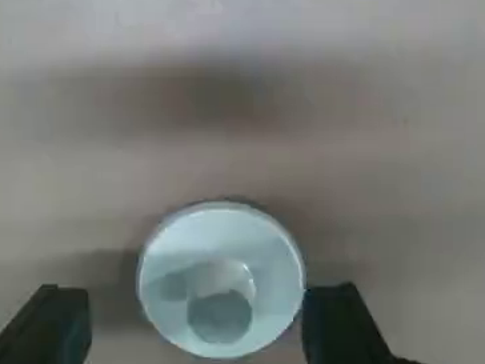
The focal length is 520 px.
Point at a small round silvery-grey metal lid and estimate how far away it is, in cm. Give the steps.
Position in the image: (219, 279)
Edges: (136, 280), (304, 280)
Span in the image = 304 − 136 = 168 px
True span ≈ 6.1 cm
Distance = focal length × true span ÷ span in the image = 520 × 6.1 ÷ 168 = 18.9 cm
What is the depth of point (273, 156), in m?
0.19
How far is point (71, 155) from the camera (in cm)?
18.4
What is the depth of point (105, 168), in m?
0.18
